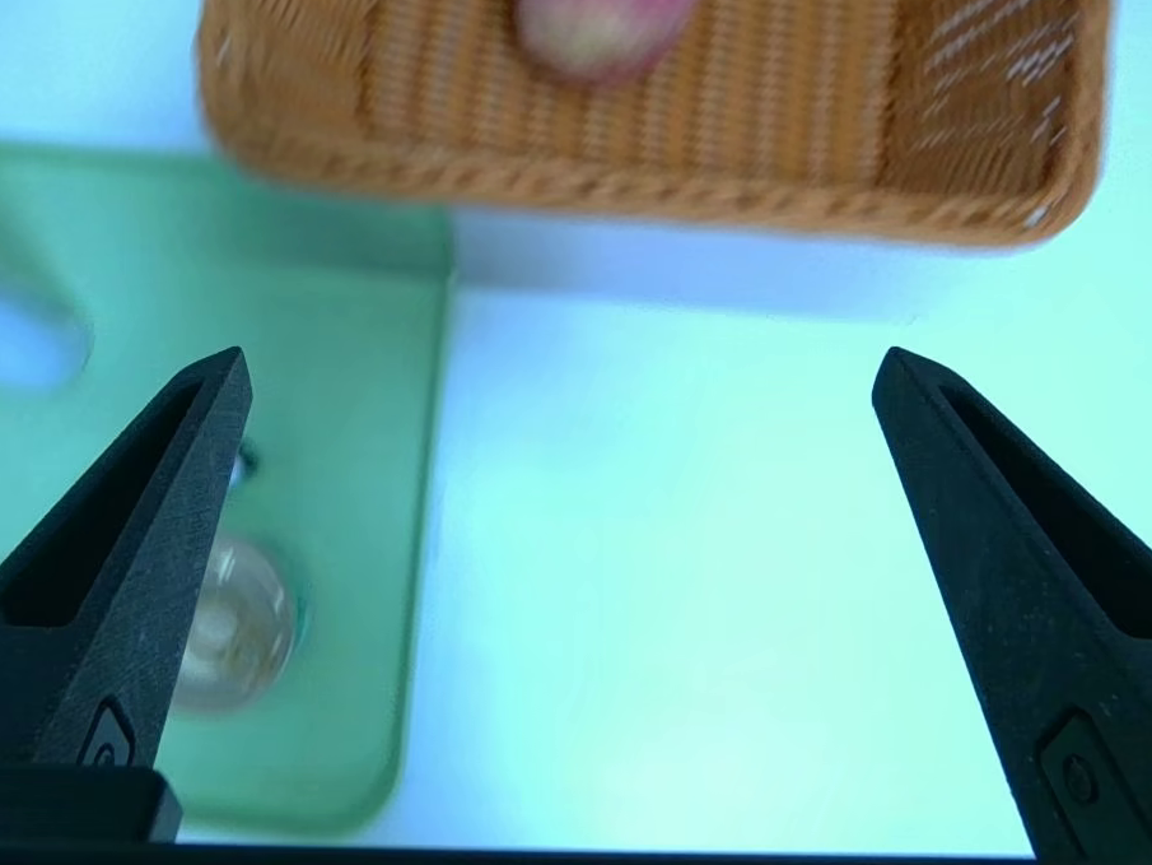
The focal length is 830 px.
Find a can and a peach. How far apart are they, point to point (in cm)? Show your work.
Can: pixel (234, 631), depth ≈ 30.0 cm
Peach: pixel (609, 7), depth ≈ 29.3 cm
Offset across the image ≈ 26.2 cm
Depth offset = 30.0 − 29.3 = 0.7 cm
Distance = √(offset across the image² + depth offset²) = √(26.2² + 0.7²) = 26.2 cm
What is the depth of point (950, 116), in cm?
31.5
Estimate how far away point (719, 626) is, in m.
0.333
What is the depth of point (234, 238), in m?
0.351
